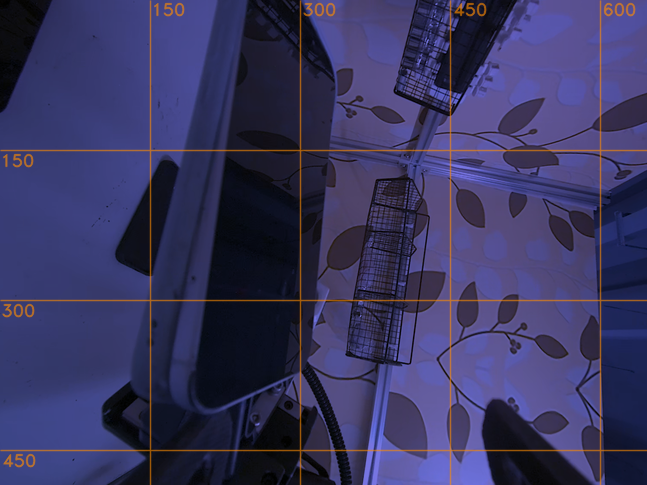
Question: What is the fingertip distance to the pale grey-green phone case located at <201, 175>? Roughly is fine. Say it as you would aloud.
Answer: eight centimetres

